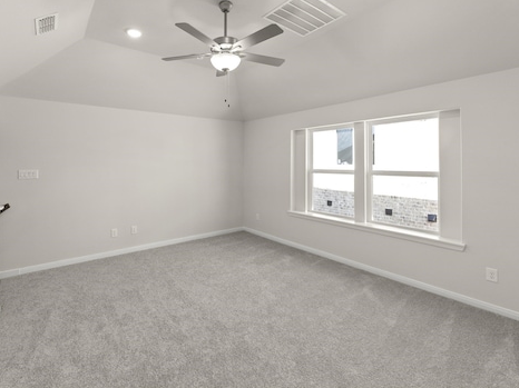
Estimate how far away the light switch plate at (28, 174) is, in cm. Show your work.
Opposite edges: (16, 174), (39, 174)
Real size ≈ 30.3 cm
Size in pixels = 39 − 16 = 23 px
Focal length ≈ 270 px
Depth = focal length × real size ÷ size in pixels = 270 × 30.3 ÷ 23 = 355.7 cm
